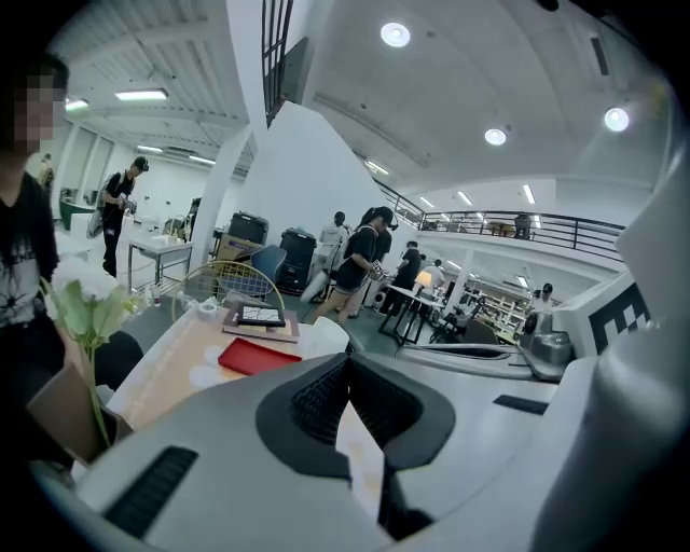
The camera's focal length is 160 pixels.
how far away is the point at (308, 312) from the camera in this shot
Report lengths in metres. Round it. Digits only.

2.3

What's the straight distance from the point at (202, 329) over to the point at (308, 312) in metres? Round it. Digits only.

2.0

In this picture, how far from the camera is the point at (311, 245) in metres? Round it. Digits only.

2.6

